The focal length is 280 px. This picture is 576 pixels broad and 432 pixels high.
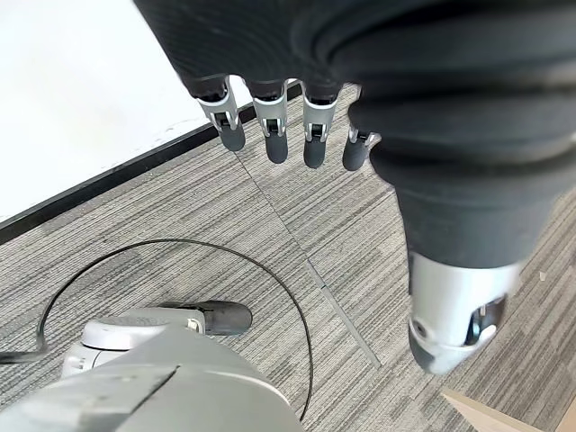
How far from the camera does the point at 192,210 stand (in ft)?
1.946

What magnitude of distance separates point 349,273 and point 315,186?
0.226 meters

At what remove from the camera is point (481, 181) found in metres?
0.050

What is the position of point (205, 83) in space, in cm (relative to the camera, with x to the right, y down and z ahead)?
(-3.1, -5.2, 9.9)

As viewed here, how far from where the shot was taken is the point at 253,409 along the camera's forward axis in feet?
0.542

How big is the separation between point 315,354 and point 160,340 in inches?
16.35

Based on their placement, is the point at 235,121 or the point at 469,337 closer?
the point at 469,337

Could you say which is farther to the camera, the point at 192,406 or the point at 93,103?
the point at 93,103

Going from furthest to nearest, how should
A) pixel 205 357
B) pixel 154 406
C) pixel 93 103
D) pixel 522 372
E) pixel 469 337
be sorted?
pixel 522 372 → pixel 93 103 → pixel 205 357 → pixel 154 406 → pixel 469 337

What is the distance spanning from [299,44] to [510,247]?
0.061 metres

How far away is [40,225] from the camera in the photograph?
0.513 meters

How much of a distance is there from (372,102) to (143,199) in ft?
1.976

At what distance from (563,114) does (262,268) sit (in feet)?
1.938

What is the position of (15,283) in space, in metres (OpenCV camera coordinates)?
(-0.482, 0.092, 0.487)

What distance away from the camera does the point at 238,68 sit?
0.255 feet

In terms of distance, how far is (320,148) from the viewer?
0.610 ft

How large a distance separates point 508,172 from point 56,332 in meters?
0.660

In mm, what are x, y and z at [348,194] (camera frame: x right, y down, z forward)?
(140, -93, 711)

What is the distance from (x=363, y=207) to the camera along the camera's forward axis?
716 mm

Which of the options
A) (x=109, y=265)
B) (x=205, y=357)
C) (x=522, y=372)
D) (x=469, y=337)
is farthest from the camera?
(x=522, y=372)

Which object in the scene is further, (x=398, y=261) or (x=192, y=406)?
(x=398, y=261)

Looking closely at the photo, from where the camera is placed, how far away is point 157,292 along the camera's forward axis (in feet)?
1.797

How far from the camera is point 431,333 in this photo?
0.075 m
